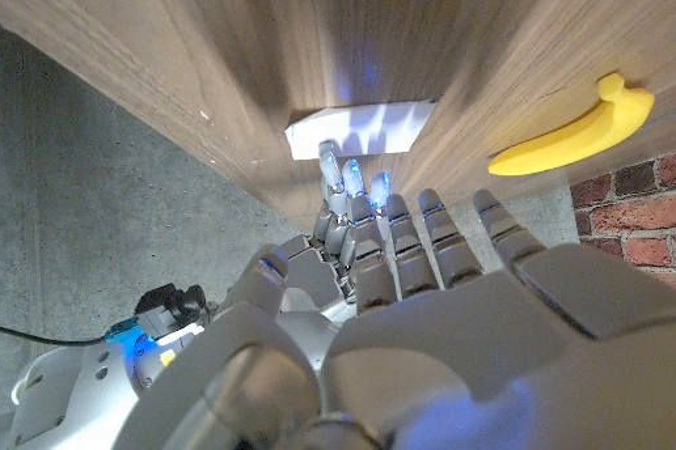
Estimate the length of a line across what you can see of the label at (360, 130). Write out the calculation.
True span ≈ 11.2 cm
Endpoints: (286, 137), (424, 125)
Span in the image = sqrt((424 - 286)^2 + (137 - 125)^2) = 139 px
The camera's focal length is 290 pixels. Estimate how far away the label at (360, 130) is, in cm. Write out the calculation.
Depth = focal length * true span / span in the image = 290 * 11.2 / 139 = 23.4 cm
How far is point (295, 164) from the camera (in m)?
0.281
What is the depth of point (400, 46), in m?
0.147
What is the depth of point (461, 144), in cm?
31.0
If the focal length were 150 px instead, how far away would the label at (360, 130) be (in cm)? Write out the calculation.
Depth = focal length * true span / span in the image = 150 * 11.2 / 139 = 12.1 cm
